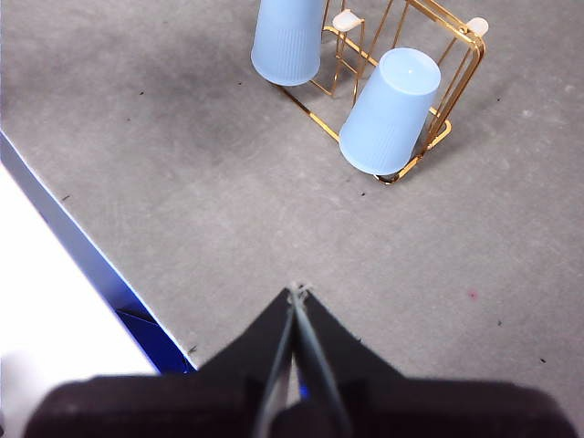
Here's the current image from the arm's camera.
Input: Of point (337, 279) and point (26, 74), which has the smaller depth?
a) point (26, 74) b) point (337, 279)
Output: b) point (337, 279)
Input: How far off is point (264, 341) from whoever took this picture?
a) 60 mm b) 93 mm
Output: b) 93 mm
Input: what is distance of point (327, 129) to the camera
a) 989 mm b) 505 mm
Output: b) 505 mm
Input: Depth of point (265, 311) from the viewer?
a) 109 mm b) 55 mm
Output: a) 109 mm
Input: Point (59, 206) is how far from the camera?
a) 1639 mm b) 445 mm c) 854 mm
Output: b) 445 mm
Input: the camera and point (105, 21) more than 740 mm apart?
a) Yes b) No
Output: b) No
